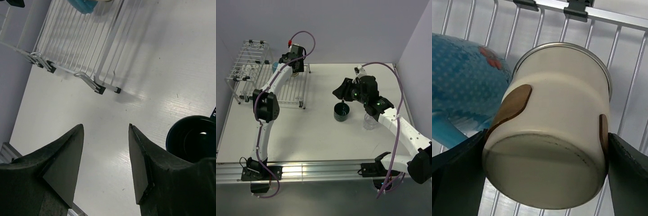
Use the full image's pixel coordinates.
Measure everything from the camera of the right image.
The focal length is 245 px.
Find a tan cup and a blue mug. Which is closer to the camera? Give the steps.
Tan cup: at (552, 106), depth ~ 11.3 cm
Blue mug: at (434, 87), depth ~ 14.1 cm
Depths: 11.3 < 14.1
Closer to the camera: tan cup
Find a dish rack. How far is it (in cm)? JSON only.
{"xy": [640, 20], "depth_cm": 18.7}
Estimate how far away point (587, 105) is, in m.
0.123
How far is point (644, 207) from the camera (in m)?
0.083
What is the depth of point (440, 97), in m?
0.146
